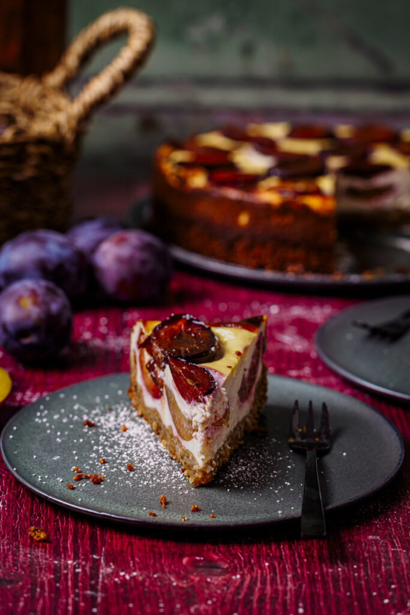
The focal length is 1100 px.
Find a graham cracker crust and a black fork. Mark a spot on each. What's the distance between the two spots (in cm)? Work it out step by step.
Graham cracker crust: pixel (174, 442), depth: about 59.8 cm
Black fork: pixel (311, 473), depth: about 56.1 cm
Gap across the image: about 7.1 cm
Depth gap = 59.8 - 56.1 = 3.7 cm
Distance = sqrt(gap across the image^2 + depth gap^2) = sqrt(7.1^2 + 3.7^2) = 8.0 cm
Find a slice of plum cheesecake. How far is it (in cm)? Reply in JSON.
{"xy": [198, 386], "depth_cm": 57.4}
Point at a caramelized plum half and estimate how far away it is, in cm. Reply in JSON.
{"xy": [181, 340], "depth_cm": 61.1}
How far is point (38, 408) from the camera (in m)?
0.634
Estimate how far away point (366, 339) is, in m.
0.751
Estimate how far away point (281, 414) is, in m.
0.643
